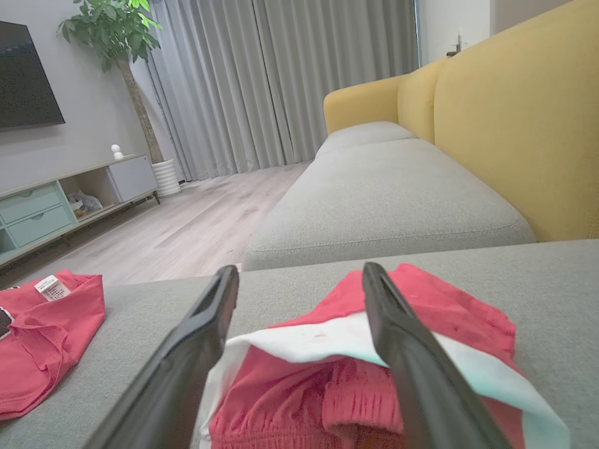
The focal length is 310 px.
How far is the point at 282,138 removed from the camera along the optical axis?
146.58 inches

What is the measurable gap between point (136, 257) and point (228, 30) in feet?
9.306

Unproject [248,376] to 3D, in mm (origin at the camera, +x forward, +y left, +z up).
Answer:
(172, 30, -88)

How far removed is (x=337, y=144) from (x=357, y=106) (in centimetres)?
107.0

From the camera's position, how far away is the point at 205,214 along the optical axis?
232.4 centimetres

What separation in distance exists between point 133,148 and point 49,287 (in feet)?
10.928

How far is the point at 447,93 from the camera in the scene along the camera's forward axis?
3.890ft

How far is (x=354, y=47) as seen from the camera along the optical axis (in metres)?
3.291

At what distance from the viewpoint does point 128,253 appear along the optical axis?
1816 millimetres

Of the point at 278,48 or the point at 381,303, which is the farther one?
the point at 278,48

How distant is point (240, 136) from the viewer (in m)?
3.794

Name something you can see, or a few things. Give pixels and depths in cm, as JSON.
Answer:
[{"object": "plant", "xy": [115, 31], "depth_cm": 279.0}, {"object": "red jersey", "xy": [2, 367], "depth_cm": 28.3}, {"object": "yellow backrest", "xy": [571, 118], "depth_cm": 48.5}]

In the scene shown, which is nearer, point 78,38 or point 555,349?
point 555,349

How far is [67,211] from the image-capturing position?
6.850ft

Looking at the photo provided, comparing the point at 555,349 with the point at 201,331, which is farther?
the point at 555,349

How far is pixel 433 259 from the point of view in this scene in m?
0.385

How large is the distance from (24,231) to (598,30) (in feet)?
8.262

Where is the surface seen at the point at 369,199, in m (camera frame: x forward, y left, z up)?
(0.677, -0.152, 0.054)
